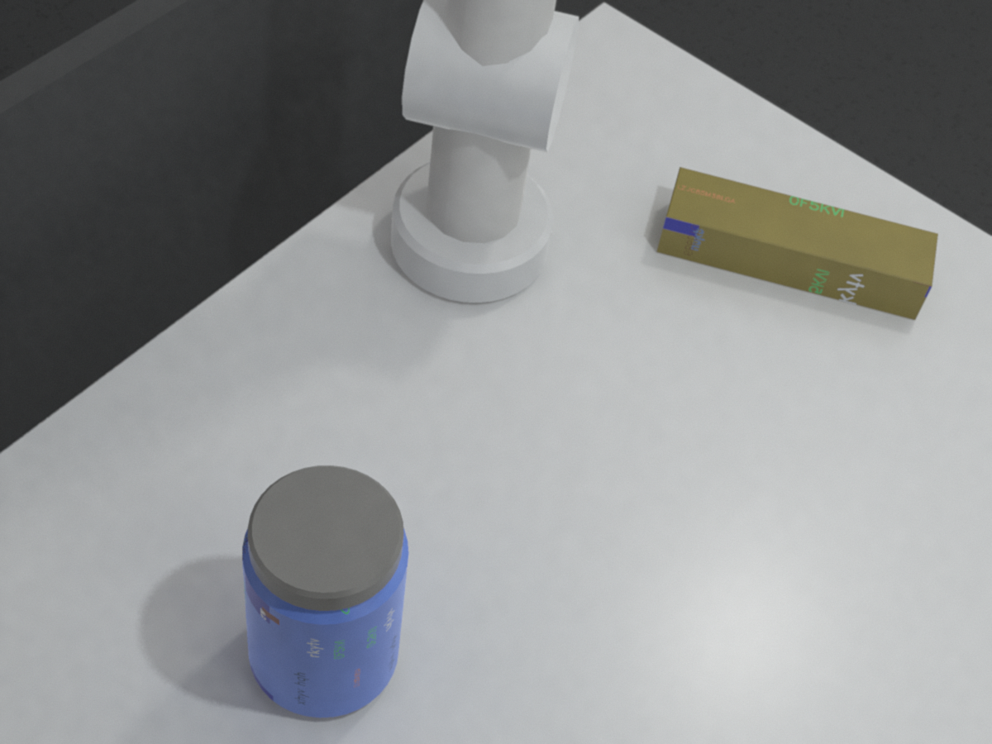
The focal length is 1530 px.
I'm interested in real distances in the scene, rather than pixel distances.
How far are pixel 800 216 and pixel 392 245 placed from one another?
0.844 feet

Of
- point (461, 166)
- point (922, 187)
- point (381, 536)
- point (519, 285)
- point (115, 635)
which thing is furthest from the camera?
point (922, 187)

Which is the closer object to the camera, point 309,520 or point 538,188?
point 309,520

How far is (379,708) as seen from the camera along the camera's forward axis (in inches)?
30.42

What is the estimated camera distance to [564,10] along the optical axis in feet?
7.56

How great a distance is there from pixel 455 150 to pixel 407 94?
0.05m

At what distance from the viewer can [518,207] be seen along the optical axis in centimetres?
92.0

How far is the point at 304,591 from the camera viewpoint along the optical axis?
26.36 inches

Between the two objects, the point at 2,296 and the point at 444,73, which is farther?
the point at 2,296

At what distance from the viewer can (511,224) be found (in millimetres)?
925

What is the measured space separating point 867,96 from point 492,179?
1.51 metres

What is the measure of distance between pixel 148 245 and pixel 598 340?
0.31 metres

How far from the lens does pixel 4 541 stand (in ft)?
2.65

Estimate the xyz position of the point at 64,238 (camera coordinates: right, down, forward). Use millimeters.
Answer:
(-265, -82, 943)

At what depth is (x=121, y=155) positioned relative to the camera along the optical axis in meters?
0.94

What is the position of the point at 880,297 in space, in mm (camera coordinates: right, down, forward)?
(241, -47, 958)

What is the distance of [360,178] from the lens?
119.7 cm
